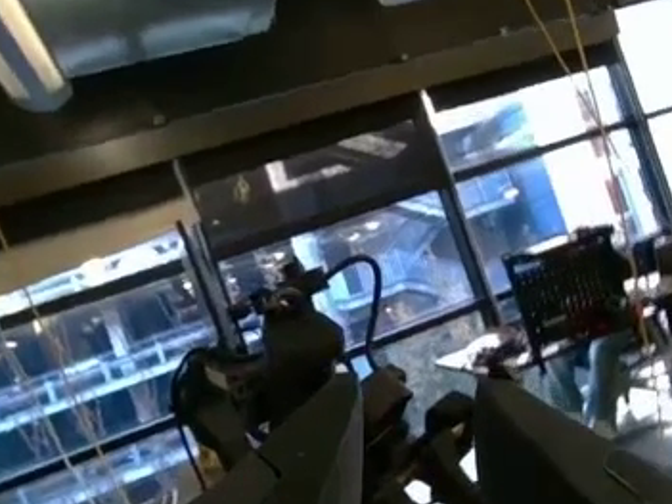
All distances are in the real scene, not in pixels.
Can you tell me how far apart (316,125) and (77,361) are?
2018 millimetres

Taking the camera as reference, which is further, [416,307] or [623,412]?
[416,307]

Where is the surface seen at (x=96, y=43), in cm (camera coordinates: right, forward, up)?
(-119.7, 322.5, 104.2)

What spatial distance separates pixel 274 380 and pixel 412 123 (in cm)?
374.0

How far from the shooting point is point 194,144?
3.768m

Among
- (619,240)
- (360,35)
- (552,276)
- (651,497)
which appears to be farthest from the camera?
(360,35)

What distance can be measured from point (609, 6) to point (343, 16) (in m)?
1.947

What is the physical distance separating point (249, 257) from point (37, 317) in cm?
125.4

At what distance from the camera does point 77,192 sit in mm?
3684

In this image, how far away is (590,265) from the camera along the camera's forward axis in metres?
2.553

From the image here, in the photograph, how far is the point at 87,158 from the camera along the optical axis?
3644 millimetres

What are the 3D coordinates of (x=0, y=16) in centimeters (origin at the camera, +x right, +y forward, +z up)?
(-109.9, 212.5, 77.0)

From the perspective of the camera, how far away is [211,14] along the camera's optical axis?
3.350 m

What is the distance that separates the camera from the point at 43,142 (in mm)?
3618

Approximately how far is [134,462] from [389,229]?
2.100 meters

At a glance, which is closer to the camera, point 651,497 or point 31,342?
point 651,497

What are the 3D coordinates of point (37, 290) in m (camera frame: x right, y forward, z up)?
(-1.704, 3.605, -0.224)

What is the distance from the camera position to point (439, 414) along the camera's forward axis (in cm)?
51.3

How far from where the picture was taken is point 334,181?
3990 mm

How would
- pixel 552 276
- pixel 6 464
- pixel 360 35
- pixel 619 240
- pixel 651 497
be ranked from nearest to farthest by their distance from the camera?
pixel 651 497
pixel 552 276
pixel 619 240
pixel 6 464
pixel 360 35

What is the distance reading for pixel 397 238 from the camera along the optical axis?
13.270ft

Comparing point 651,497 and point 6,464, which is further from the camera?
point 6,464
